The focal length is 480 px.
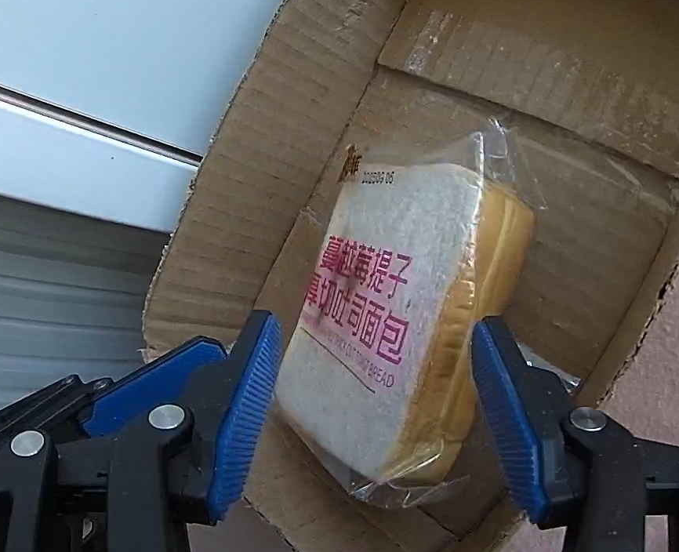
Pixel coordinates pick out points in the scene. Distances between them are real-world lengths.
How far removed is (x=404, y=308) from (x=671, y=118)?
4.73 inches

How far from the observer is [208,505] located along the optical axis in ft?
0.227

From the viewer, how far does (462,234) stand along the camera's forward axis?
140 millimetres

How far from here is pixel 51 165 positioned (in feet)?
0.606

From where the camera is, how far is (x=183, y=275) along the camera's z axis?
0.717ft

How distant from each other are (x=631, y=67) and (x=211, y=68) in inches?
7.71

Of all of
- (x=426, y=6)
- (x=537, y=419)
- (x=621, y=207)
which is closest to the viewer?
(x=537, y=419)

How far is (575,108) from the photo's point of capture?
16.1cm

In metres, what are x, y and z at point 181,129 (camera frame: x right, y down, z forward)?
(-0.082, -0.073, 0.231)

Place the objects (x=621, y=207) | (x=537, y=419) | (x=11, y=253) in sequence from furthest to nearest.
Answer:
1. (x=11, y=253)
2. (x=621, y=207)
3. (x=537, y=419)

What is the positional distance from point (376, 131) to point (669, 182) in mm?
133

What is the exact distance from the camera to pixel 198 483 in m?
0.071

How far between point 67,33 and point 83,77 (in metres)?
0.022

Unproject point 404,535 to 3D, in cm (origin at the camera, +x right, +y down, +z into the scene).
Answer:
(2.4, 10.6, 17.4)

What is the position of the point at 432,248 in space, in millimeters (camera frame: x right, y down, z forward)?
(29, -8, 147)

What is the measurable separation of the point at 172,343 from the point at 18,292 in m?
0.218

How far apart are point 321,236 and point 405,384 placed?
102mm

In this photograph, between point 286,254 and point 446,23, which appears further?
point 286,254

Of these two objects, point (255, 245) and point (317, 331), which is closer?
point (317, 331)

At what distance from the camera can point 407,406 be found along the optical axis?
0.145 metres

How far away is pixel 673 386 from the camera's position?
14.0 centimetres

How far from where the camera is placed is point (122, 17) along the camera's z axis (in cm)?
17.7

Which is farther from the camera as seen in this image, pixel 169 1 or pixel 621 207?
pixel 169 1
